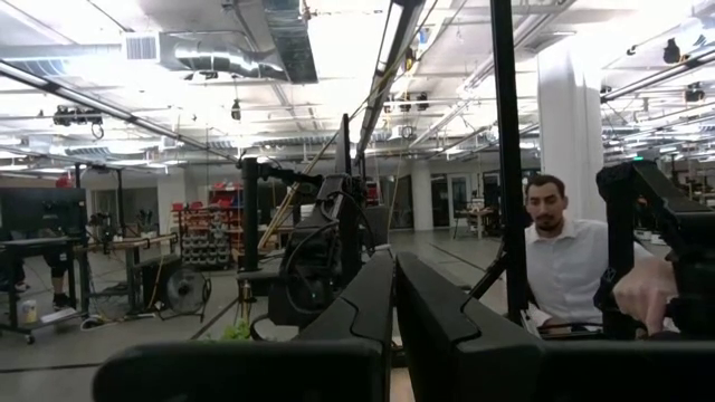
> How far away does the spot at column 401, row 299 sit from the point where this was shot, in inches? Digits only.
3.5
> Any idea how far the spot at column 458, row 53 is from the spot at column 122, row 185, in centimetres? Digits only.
435.8
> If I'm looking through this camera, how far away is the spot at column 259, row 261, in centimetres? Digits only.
133.5
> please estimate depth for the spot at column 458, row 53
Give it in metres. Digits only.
3.555
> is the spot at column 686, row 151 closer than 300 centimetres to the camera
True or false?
false
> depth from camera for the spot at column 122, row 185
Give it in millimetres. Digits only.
4617
